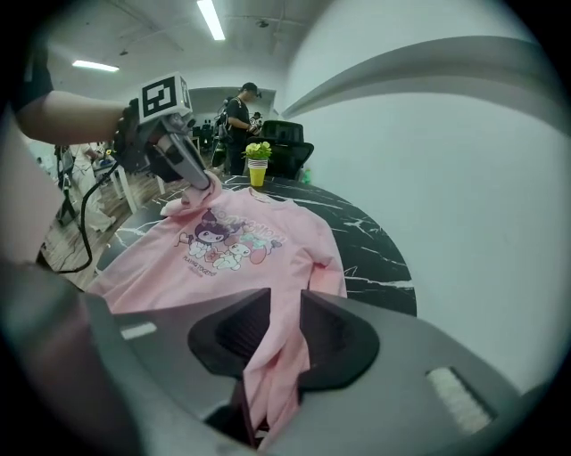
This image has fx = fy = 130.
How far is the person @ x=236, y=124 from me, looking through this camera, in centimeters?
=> roughly 137.7 cm
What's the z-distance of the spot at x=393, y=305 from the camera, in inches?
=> roughly 7.3 in
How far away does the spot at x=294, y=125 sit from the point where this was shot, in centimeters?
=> roughly 84.2 cm
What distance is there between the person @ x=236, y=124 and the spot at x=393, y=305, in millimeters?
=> roughly 2004 mm
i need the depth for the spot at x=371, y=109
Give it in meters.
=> roughly 0.631 m
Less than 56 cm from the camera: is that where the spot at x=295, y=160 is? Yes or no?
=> no
